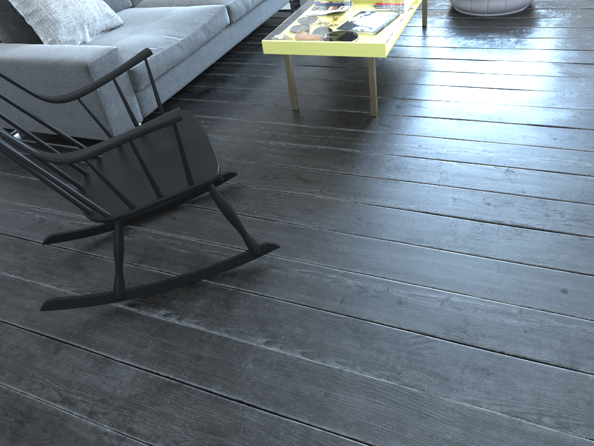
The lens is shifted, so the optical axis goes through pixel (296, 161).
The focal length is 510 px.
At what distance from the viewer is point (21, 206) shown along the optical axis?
225 cm

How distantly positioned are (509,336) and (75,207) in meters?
1.74

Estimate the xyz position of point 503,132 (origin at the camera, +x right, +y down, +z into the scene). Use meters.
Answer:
(0.90, -0.13, 2.23)

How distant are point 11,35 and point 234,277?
76.7 inches

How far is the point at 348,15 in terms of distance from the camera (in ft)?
33.1

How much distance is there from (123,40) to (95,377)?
1.85 m

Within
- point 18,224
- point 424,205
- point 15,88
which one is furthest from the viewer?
point 15,88

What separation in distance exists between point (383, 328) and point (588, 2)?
118 inches

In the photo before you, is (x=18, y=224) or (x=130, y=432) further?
(x=18, y=224)

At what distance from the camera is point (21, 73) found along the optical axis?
2.44 m

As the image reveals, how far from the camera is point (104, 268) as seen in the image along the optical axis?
184 centimetres

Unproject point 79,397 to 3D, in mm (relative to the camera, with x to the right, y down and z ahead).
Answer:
(-598, 647, 1406)

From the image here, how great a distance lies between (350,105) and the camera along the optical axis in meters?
2.62

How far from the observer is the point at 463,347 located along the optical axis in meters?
1.38

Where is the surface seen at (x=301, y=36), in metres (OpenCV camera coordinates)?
(0.10, -2.60, 10.62)

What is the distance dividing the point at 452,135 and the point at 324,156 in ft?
1.88

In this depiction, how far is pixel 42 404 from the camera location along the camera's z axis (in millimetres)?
1403

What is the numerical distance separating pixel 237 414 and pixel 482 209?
3.54 feet

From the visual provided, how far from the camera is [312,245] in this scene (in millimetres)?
1791

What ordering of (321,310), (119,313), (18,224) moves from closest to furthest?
1. (321,310)
2. (119,313)
3. (18,224)

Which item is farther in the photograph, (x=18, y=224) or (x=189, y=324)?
(x=18, y=224)

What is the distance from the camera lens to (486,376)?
4.28ft

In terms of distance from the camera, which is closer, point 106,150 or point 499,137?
point 106,150
